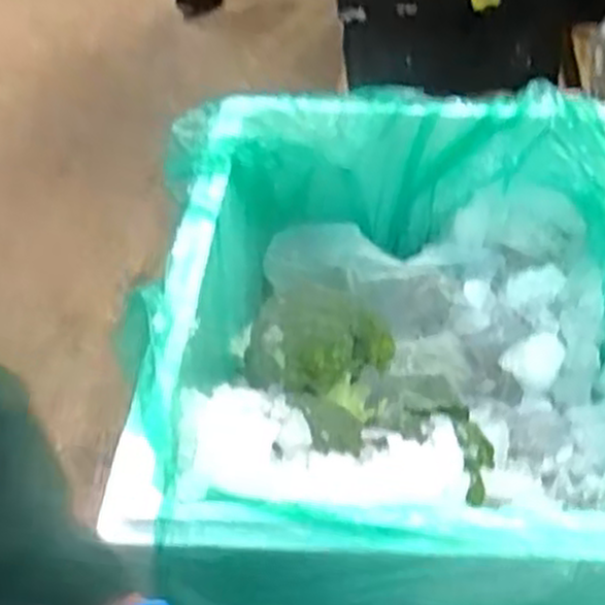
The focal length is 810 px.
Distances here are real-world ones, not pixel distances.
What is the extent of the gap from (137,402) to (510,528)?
0.877 ft

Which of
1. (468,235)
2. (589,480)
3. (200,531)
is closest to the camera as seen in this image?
(200,531)

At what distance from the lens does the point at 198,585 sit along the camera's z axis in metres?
0.520

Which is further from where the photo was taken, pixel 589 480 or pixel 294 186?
pixel 294 186

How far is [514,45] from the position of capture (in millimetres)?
2041

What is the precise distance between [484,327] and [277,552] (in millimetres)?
390

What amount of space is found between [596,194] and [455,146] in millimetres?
182

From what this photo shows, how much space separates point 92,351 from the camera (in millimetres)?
2030

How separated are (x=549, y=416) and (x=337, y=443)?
8.53 inches

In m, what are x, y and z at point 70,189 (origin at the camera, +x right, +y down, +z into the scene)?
(-0.677, -0.312, 2.624)

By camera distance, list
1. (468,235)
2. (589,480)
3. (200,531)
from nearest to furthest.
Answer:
(200,531) → (589,480) → (468,235)

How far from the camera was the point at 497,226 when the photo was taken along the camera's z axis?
86.9 centimetres

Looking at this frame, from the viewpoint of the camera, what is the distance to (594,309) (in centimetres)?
74.4

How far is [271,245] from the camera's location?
0.868m

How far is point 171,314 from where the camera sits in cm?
63.3

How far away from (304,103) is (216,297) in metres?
0.227

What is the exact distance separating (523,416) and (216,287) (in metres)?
0.302

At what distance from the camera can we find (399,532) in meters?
0.477

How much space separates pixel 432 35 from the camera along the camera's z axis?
6.972 ft

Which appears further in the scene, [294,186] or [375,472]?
[294,186]

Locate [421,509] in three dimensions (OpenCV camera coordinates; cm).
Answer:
(7.3, 12.9, 48.9)

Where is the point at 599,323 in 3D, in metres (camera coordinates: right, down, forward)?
(0.273, 0.019, 0.736)

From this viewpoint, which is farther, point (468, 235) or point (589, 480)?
point (468, 235)
